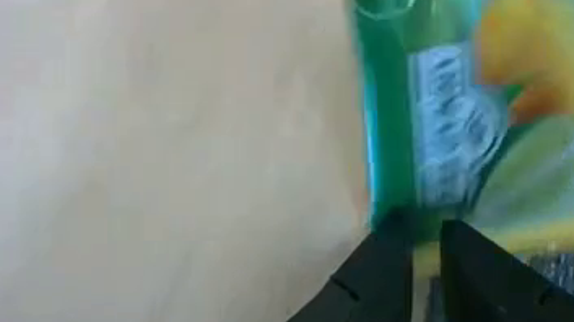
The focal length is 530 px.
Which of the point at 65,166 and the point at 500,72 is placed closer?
the point at 500,72

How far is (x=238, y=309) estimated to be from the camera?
0.108 m

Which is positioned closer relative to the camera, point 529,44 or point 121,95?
point 529,44

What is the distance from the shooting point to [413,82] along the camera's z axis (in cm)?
9.3

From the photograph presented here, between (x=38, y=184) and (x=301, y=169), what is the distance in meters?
0.051

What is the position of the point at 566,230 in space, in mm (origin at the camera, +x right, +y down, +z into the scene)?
(61, 15, 106)

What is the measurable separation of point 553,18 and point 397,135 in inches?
1.42

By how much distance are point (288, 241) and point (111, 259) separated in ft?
0.112

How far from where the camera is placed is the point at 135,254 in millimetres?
110

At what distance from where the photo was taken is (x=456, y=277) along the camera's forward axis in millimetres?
85

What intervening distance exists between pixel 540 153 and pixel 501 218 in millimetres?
16

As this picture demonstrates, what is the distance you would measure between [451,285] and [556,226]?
34mm

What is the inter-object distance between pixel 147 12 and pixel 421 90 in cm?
6.5

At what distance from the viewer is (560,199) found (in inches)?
4.07

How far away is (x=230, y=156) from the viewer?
0.378ft

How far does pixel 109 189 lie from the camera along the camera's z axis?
4.43 inches

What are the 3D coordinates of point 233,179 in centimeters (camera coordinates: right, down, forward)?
(-1.1, 0.4, 11.4)

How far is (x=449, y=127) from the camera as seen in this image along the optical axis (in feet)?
0.314

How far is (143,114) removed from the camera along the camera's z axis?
11.6 centimetres

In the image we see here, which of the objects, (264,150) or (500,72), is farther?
(264,150)

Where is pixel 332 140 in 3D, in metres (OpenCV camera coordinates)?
(0.010, -0.005, 0.117)
